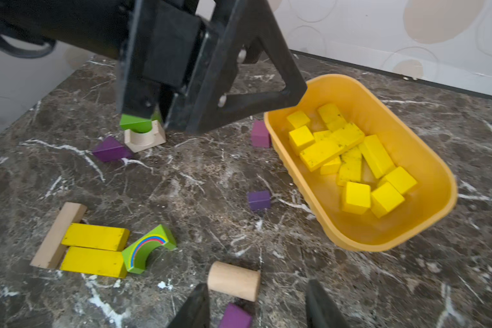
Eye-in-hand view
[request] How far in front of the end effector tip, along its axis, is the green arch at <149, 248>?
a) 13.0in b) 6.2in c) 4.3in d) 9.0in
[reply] b) 6.2in
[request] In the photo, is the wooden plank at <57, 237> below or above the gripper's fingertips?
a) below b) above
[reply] b) above
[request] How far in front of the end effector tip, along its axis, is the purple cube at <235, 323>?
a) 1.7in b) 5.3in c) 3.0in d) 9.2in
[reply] c) 3.0in
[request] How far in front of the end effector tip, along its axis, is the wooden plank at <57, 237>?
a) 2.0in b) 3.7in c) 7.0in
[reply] c) 7.0in
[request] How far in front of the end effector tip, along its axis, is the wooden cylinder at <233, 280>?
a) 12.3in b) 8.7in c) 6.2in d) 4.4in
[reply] d) 4.4in
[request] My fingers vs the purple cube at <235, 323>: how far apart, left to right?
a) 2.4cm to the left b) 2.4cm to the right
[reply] a) 2.4cm to the left
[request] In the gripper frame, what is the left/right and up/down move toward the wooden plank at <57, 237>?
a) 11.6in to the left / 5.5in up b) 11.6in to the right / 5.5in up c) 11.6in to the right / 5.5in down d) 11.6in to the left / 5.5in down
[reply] d) 11.6in to the left / 5.5in down
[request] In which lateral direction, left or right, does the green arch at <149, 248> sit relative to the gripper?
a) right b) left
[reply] b) left
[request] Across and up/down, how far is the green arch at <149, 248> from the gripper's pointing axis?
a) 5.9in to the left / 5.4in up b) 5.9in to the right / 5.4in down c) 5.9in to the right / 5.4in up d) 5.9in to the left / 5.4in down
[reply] d) 5.9in to the left / 5.4in down
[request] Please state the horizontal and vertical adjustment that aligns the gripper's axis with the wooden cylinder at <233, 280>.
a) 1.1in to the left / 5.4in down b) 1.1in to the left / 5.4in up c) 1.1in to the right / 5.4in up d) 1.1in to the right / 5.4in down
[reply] a) 1.1in to the left / 5.4in down
